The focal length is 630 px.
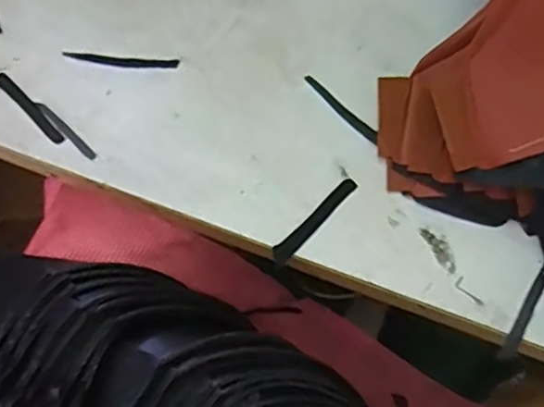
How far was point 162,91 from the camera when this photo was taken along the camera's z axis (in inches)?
15.18

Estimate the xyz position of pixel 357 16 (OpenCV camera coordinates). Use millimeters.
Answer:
(54, -119, 398)

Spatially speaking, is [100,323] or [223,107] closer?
[100,323]

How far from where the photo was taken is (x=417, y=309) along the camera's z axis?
341 mm

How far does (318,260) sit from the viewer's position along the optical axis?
35.2 cm

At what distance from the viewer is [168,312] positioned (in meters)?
0.364

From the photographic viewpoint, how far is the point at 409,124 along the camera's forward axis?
359mm

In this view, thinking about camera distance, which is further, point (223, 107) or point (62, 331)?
point (223, 107)

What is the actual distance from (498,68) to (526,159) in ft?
0.163

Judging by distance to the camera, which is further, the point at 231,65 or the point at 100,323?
the point at 231,65

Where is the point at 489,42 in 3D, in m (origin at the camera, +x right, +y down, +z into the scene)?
(0.114, -0.085, 0.327)

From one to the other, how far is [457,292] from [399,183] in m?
0.069

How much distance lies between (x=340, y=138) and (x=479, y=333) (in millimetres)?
134

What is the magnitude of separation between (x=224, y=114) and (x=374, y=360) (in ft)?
0.804

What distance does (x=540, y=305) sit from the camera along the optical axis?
33.6 cm

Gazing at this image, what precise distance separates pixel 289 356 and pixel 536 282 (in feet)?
0.476

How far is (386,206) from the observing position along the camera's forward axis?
1.170 ft

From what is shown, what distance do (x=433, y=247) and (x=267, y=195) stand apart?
9.8 cm

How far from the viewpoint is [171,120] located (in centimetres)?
38.0

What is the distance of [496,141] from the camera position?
12.94 inches

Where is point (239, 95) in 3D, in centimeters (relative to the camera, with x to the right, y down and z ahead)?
(-2.0, -6.6, 38.4)
